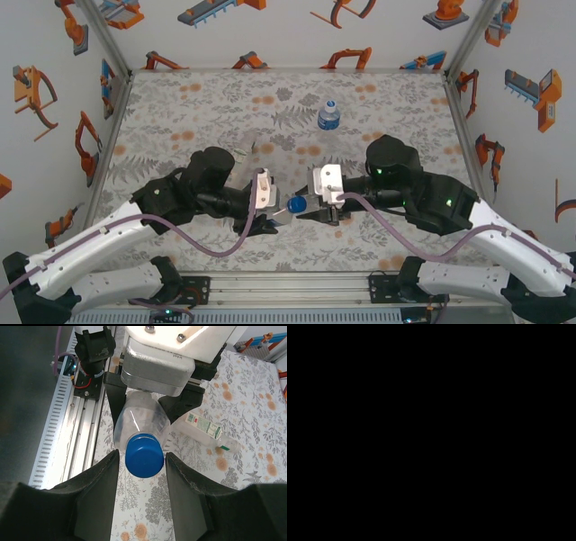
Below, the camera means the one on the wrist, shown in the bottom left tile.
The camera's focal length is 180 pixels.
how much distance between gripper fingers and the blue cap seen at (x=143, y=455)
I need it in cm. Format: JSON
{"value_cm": 1.7}
